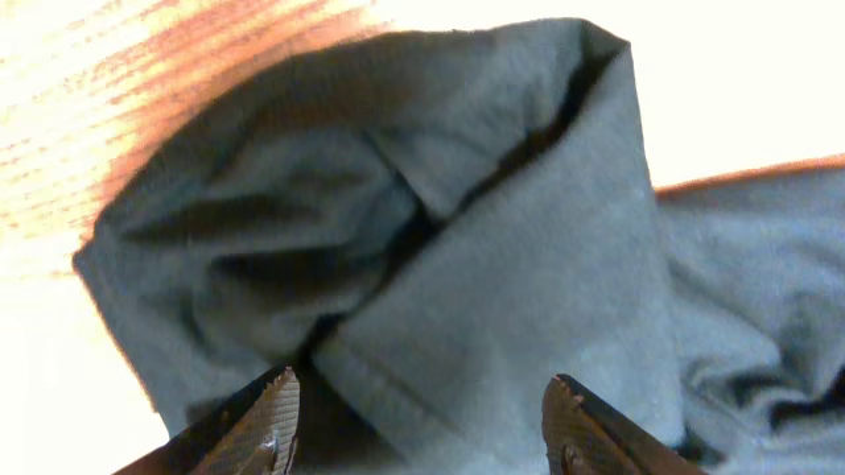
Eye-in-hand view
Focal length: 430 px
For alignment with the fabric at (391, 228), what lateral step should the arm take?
Left 11 millimetres
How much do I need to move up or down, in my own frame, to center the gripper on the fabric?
Up 6 millimetres
